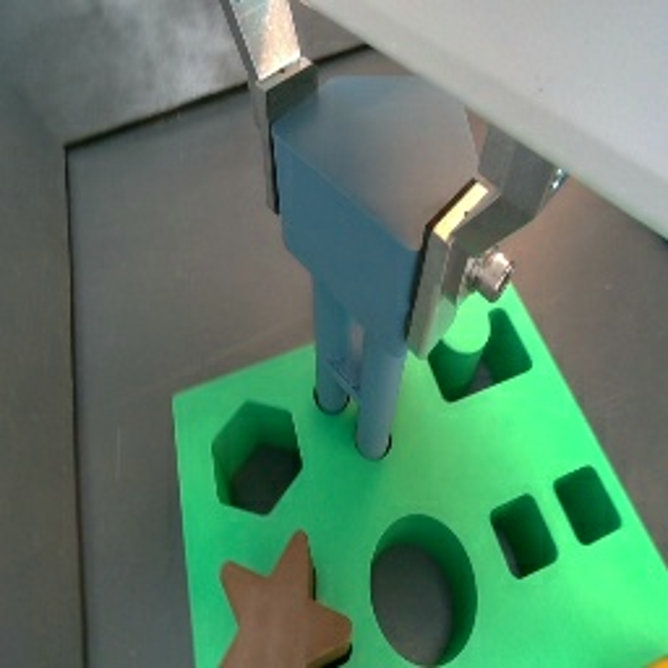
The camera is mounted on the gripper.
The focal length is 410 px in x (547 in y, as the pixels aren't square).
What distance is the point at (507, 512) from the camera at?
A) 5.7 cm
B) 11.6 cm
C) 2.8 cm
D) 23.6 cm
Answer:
D) 23.6 cm
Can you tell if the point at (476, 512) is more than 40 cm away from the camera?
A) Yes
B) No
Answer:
B) No
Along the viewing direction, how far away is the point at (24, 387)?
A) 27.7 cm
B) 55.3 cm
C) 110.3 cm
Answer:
A) 27.7 cm
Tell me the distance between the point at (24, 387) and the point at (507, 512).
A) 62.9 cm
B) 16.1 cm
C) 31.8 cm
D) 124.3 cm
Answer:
C) 31.8 cm
